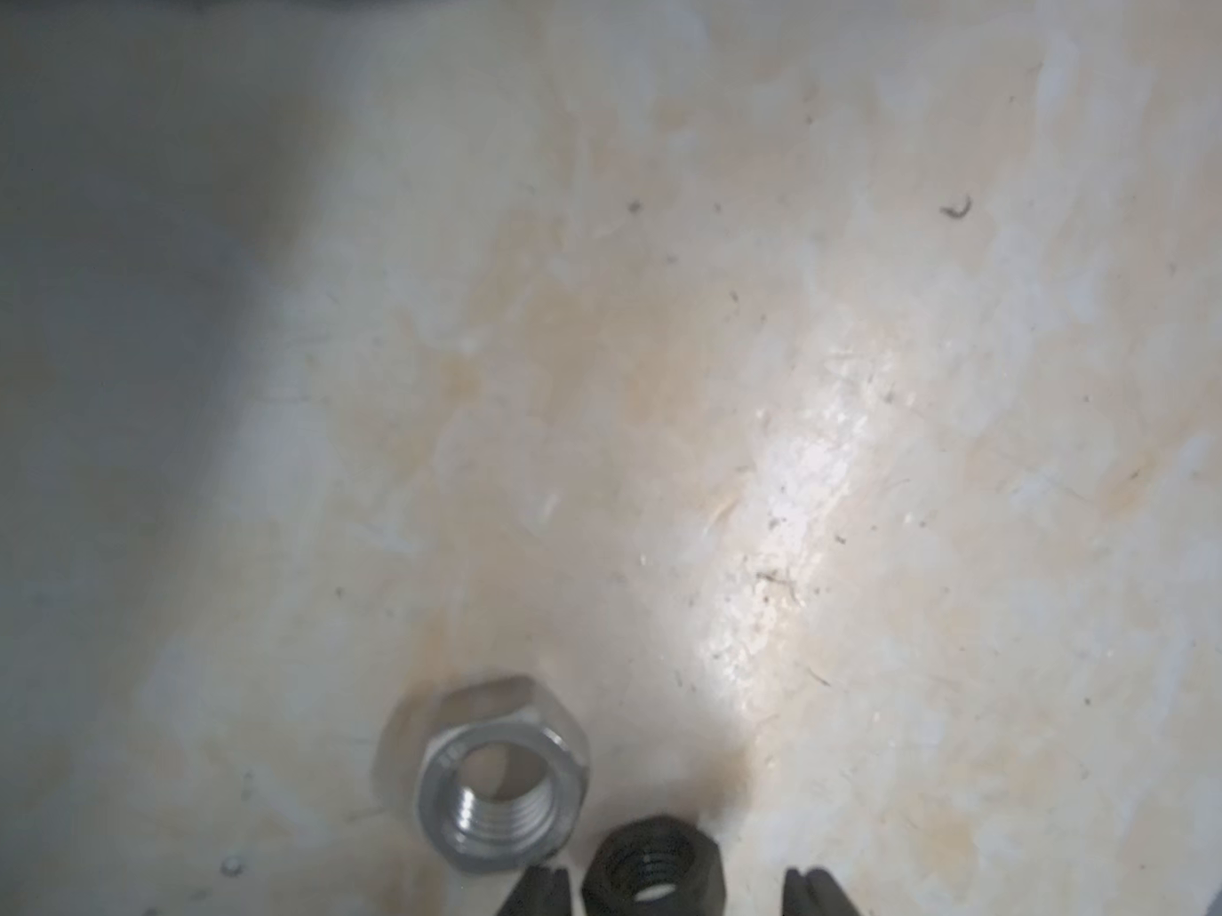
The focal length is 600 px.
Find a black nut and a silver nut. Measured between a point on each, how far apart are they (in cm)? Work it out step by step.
Black nut: pixel (653, 890), depth ≈ 9.7 cm
Silver nut: pixel (506, 765), depth ≈ 8.8 cm
Difference across the image ≈ 3.1 cm
Depth difference = 9.7 - 8.8 = 0.9 cm
Distance = √(difference across the image² + depth difference²) = √(3.1² + 0.9²) = 3.2 cm
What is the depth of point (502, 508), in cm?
8.6
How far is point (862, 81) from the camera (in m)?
0.085
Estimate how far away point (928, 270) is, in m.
0.093
